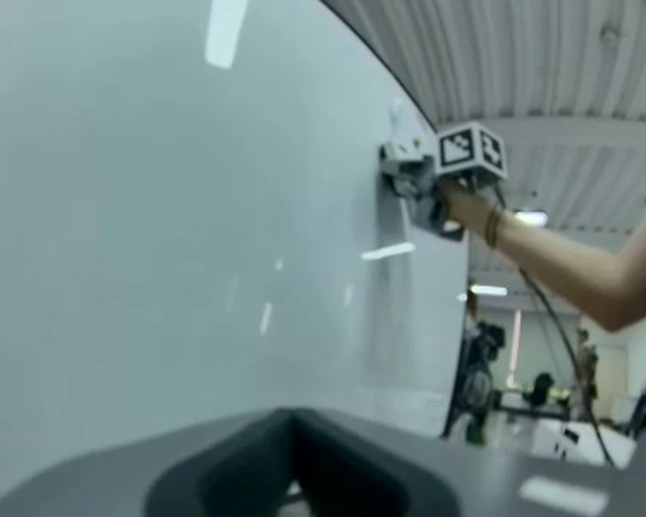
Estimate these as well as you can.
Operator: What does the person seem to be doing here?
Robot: Wiping a whiteboard with a handheld device
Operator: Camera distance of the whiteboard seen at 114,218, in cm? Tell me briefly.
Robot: I'd say 18.5 cm.
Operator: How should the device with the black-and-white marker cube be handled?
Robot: Hold it firmly by its grip, and keep the marker cube uncovered and the cable free of snags.
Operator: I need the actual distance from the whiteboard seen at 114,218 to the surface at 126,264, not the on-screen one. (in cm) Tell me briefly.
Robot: My estimate is 4.3 cm.
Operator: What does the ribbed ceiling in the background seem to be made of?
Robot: Corrugated metal
